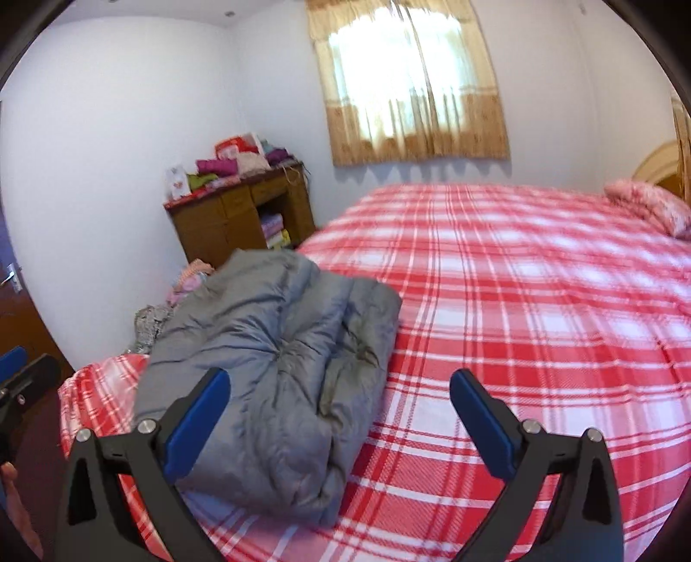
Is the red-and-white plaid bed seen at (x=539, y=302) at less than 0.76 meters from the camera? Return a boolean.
true
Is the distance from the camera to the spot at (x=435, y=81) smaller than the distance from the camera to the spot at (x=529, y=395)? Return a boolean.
false
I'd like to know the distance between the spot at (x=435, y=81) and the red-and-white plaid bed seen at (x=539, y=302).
Estimated: 2.117 meters.
